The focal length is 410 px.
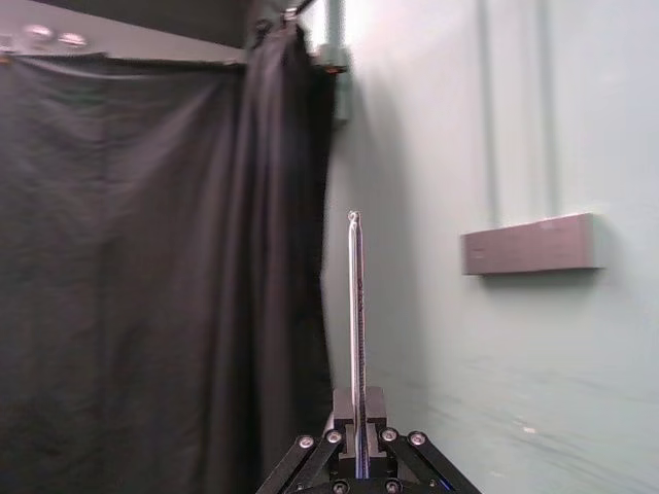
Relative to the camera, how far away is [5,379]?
3.651 feet

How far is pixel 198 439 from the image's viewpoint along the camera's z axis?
1075 mm

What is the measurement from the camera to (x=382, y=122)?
119.9 cm

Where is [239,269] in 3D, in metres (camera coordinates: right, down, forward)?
(-0.253, 0.042, 1.090)

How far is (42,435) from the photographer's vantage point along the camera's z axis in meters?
1.110

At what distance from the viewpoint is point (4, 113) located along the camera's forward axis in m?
1.190

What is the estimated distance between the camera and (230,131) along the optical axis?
49.56 inches

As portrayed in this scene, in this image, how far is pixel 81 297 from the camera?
1.159 meters

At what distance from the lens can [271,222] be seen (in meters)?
1.043

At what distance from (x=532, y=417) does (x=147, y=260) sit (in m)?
1.060

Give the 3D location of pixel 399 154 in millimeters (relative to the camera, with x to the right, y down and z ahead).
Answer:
(181, -273, 1120)

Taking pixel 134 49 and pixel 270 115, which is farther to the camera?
pixel 134 49

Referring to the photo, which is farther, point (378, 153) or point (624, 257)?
point (378, 153)

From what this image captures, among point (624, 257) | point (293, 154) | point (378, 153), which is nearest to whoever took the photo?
point (624, 257)

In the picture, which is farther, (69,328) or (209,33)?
(209,33)

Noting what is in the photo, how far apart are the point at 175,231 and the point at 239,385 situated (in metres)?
0.501

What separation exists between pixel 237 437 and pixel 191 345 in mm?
287

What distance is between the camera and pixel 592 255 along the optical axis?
24.20 inches

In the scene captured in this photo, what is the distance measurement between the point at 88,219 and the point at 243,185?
0.482m

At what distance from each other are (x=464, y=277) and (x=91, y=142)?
3.728 ft

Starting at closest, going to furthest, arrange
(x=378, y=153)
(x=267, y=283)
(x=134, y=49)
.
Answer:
(x=267, y=283) < (x=378, y=153) < (x=134, y=49)

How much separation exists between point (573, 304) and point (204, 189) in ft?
3.324

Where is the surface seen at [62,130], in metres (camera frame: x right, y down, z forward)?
(-0.813, -0.370, 1.204)
